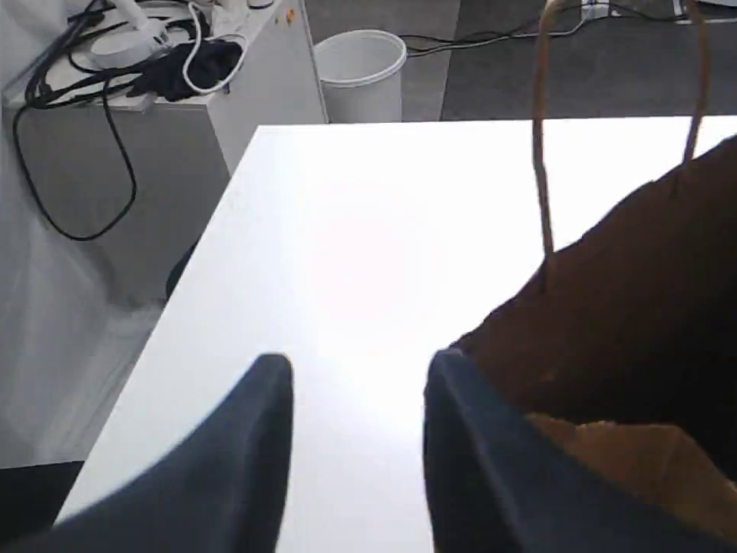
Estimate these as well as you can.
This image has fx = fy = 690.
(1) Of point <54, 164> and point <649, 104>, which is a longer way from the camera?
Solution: point <649, 104>
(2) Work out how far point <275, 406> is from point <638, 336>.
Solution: 25.0 cm
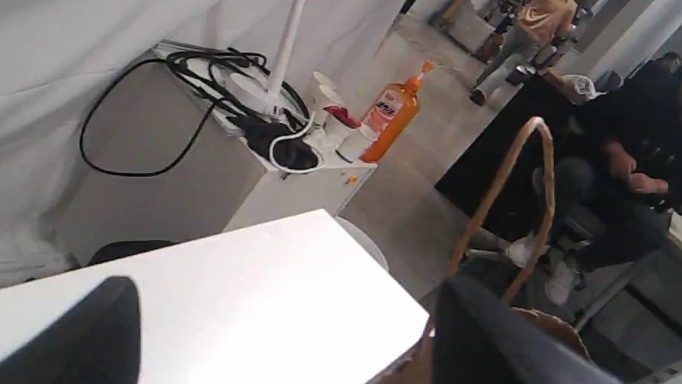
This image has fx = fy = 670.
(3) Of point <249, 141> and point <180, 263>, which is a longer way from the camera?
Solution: point <249, 141>
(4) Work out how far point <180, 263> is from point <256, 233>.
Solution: 15.2 cm
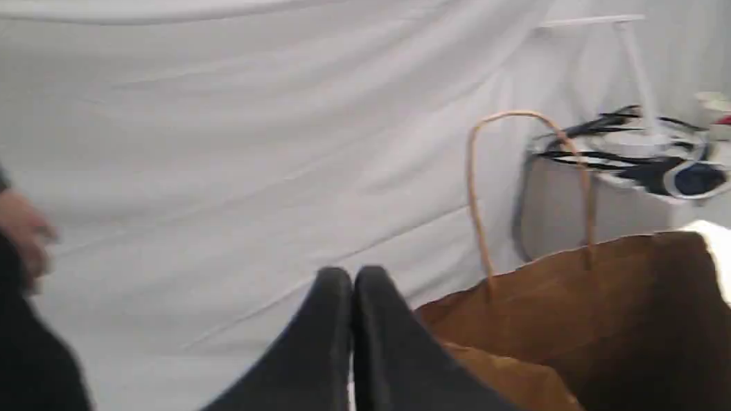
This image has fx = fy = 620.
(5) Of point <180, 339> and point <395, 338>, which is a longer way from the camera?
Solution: point <180, 339>
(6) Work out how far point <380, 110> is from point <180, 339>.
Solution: 54.0 cm
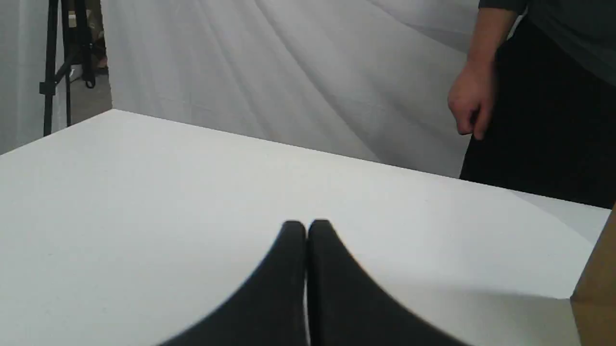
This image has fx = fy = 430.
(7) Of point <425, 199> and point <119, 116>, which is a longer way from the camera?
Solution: point <119, 116>
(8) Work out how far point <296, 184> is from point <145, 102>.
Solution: 63.3 cm
